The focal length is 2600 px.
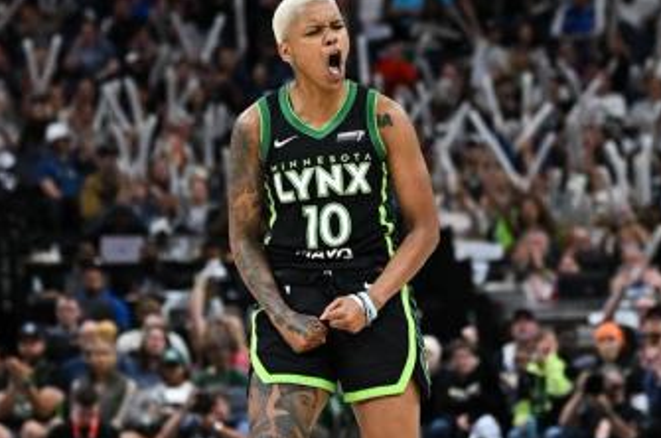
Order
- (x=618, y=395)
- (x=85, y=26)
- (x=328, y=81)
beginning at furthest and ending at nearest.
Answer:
1. (x=85, y=26)
2. (x=618, y=395)
3. (x=328, y=81)

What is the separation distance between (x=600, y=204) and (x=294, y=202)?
1612 centimetres

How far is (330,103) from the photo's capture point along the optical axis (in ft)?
23.8

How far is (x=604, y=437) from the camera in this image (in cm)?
1952

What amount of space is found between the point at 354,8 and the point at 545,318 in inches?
271

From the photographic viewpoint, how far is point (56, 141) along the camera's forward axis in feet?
84.3

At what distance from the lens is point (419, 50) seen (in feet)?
89.7

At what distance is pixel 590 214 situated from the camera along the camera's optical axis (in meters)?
23.3

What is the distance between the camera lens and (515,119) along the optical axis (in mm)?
25231

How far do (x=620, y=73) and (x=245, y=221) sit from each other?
18808mm

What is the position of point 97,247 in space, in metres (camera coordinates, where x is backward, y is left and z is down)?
(-24.30, 2.16, 0.27)

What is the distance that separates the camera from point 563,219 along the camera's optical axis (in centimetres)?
2342

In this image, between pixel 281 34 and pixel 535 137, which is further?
pixel 535 137

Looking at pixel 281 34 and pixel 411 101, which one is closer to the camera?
pixel 281 34

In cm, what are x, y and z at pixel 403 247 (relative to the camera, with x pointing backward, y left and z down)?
(-719, -20, 8)

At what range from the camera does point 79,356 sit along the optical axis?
21702 mm

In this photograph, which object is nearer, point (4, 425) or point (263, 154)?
point (263, 154)

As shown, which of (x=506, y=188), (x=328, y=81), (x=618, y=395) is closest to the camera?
(x=328, y=81)

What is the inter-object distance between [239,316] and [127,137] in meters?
4.20

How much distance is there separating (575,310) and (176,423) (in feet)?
13.2

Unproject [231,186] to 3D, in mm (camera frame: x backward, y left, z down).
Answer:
(-7244, 273, -90)

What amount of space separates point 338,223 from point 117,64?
20.5 meters

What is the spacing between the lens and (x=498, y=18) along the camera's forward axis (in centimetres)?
2772
